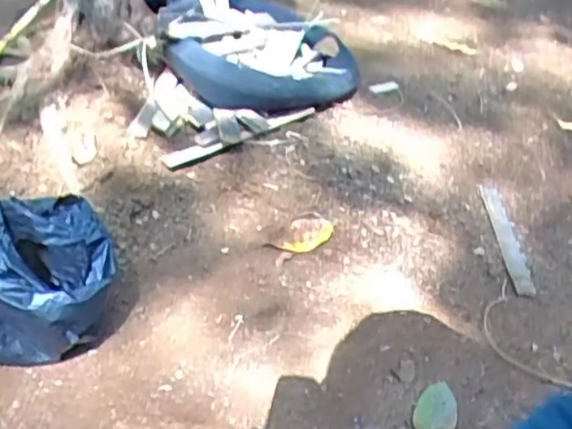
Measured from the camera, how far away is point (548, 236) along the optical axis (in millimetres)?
961

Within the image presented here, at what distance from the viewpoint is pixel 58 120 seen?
977 mm

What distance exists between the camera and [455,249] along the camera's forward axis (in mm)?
893

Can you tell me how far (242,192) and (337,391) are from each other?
33.8 cm

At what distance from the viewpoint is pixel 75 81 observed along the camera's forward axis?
1.006 meters

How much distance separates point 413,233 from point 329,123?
0.262m

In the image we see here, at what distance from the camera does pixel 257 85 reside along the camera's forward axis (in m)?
0.997

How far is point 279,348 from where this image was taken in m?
0.735

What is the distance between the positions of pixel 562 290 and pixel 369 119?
0.431m

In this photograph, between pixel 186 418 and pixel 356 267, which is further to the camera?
pixel 356 267

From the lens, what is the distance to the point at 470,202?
1004 millimetres

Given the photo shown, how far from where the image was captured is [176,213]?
89.2 cm

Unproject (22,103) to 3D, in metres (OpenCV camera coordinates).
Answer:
(-0.412, -0.173, 1.035)

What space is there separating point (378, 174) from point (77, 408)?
54.6cm

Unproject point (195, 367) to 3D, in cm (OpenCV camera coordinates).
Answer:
(-9.7, 16.5, 70.5)

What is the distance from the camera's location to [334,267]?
840mm

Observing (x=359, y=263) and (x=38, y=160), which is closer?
(x=359, y=263)

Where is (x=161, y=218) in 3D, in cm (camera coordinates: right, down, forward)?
(-16.8, 0.5, 88.8)

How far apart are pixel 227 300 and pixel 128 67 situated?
1.536 feet

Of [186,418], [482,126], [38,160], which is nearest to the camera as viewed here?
[186,418]

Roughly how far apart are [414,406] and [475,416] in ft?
0.218

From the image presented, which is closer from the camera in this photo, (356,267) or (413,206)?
(356,267)

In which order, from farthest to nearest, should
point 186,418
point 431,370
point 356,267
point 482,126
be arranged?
point 482,126, point 356,267, point 431,370, point 186,418
